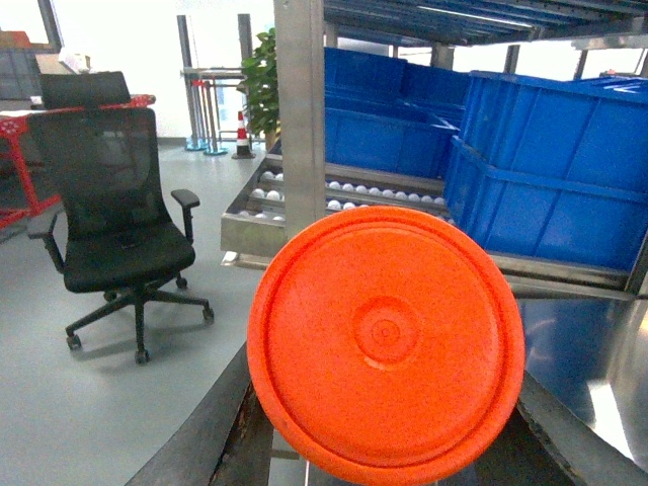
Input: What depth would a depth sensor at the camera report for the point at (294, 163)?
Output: Looking through the camera, the point at (294, 163) is about 63.5 centimetres away.
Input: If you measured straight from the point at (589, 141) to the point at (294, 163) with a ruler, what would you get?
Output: The actual distance between the point at (589, 141) and the point at (294, 163) is close to 51.2 centimetres.
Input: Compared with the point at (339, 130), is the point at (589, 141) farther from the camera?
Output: nope
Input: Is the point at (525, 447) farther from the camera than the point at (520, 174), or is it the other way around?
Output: As for the point at (525, 447) and the point at (520, 174), the farther away is the point at (520, 174).
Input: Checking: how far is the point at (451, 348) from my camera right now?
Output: The depth of the point at (451, 348) is 6.8 centimetres.
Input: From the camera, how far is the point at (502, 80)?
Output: The point at (502, 80) is at a depth of 72.7 centimetres.
